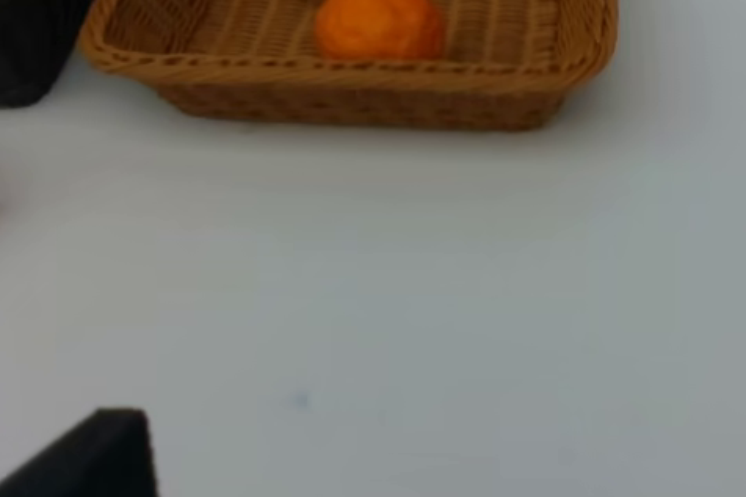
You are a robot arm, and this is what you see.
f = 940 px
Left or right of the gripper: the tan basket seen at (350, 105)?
left

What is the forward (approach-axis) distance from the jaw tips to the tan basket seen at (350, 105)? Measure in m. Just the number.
0.421

